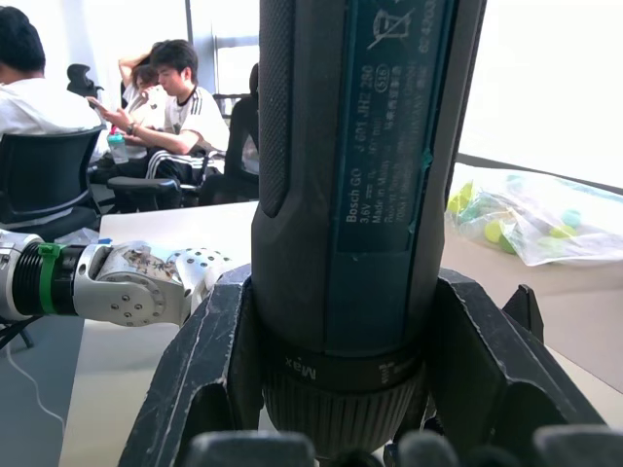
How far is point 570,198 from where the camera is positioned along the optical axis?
2.123 feet

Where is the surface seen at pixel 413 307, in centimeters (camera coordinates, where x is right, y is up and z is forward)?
(1.8, -1.4, 6.9)

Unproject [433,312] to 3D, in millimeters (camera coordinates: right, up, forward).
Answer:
(25, -16, 78)

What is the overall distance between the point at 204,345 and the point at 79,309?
284mm

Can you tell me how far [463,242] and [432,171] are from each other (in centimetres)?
55.0

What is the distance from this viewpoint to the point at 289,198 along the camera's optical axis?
0.062 metres

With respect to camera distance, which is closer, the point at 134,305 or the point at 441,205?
the point at 441,205

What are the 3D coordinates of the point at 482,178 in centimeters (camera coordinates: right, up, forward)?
(30.0, 9.6, 67.2)

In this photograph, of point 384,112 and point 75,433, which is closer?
point 384,112

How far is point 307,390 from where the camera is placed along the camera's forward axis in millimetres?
74

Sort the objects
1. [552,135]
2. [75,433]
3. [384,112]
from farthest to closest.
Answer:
[552,135], [75,433], [384,112]

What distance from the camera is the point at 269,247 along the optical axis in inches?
2.65

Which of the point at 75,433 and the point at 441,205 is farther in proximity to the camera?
the point at 75,433

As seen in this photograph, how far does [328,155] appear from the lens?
0.058 m

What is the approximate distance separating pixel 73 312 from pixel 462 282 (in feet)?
1.019

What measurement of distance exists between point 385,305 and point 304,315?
0.047 feet

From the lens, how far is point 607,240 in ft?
1.626

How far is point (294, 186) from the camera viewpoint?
0.200 ft

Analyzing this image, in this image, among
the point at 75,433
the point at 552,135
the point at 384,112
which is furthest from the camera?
the point at 552,135

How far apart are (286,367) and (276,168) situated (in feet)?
0.125

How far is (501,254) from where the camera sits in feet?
1.758

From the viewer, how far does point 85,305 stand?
0.949 feet

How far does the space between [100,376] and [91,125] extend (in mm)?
1354
